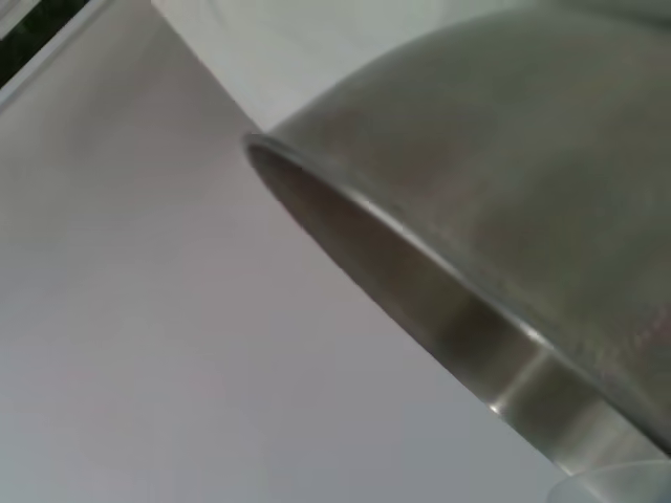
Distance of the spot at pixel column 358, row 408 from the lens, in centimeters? 50.2
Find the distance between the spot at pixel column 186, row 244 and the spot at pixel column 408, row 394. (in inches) 11.3
